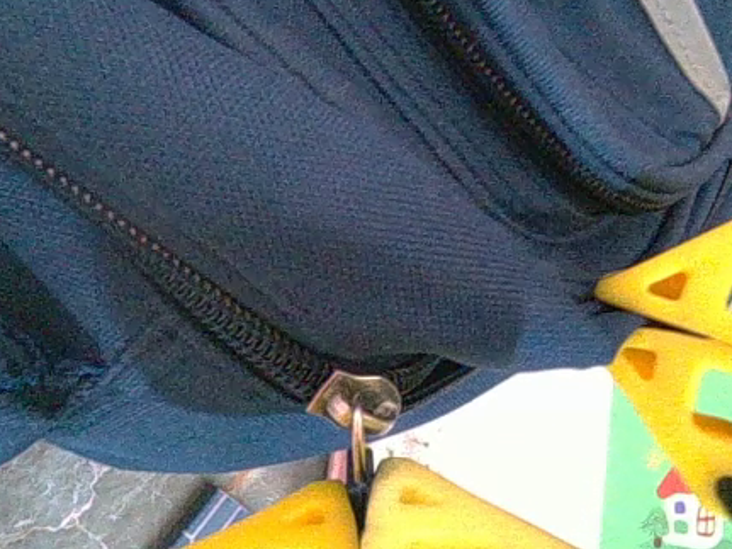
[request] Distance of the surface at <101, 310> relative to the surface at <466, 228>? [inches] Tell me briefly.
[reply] It's about 2 in.
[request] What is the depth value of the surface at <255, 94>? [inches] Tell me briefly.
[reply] Its depth is about 3 in.
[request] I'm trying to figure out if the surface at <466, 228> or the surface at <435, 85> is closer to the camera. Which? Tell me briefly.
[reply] That would be the surface at <466, 228>.
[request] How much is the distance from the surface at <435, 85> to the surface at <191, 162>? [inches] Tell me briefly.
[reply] 2 in or so.
